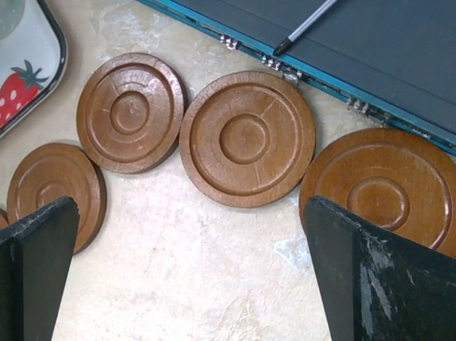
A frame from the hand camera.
Q: To get to the strawberry-print tray at 26,57 in this view, which way must the brown ringed coaster at 249,129 slide, left or right?
A: left
B: right
A: A: left
Q: Relative to the photo, should the strawberry-print tray at 26,57 be pushed down or up so it arrives at the brown ringed coaster at 249,129?
A: down
B: up
A: A: down
Q: is the brown ringed coaster at 249,129 narrow enough for a gripper opening of 30 cm?
A: Yes
B: No
A: A: Yes
